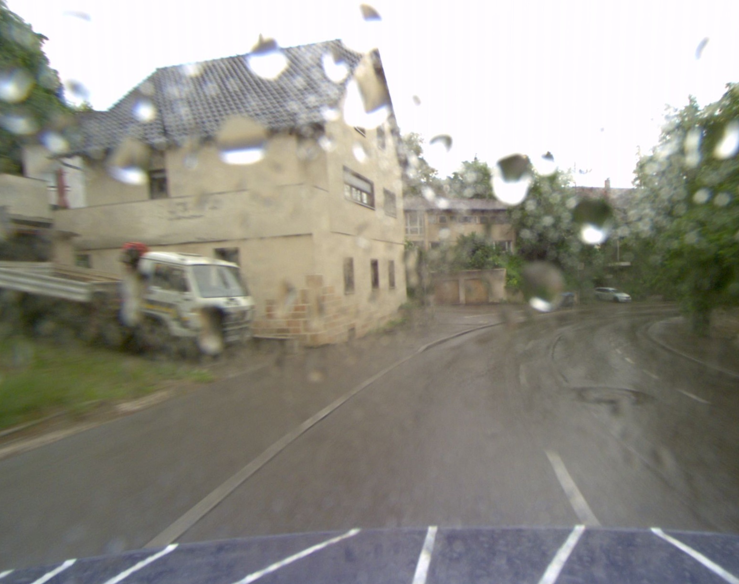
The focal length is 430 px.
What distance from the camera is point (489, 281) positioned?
39.5 meters

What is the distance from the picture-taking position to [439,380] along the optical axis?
859 centimetres

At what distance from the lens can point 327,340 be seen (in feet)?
44.3

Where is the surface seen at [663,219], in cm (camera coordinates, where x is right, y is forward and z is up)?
(1120, 1509, 275)

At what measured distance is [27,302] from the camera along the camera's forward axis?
11446 millimetres

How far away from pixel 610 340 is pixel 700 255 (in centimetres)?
486

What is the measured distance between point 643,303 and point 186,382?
4369cm

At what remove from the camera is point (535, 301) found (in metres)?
38.6

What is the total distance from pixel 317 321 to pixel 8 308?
276 inches

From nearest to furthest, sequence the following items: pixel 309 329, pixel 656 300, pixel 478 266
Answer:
pixel 309 329, pixel 478 266, pixel 656 300

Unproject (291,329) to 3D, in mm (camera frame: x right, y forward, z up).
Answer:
(-2156, 13224, -1121)

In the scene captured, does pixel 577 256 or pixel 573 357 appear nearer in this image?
pixel 573 357

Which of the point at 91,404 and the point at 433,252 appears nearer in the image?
the point at 91,404

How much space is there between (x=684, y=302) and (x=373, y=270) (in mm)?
12626

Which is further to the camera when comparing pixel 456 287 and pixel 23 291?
pixel 456 287

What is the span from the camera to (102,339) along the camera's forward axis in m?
10.9

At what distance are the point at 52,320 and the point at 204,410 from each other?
7035 mm

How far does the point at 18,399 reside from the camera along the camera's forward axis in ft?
19.7

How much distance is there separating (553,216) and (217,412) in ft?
141

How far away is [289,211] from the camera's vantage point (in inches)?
506

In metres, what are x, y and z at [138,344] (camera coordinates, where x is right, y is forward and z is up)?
(-4.64, 9.80, -1.10)

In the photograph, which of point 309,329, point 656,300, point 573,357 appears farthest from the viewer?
point 656,300

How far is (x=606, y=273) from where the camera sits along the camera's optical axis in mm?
41802
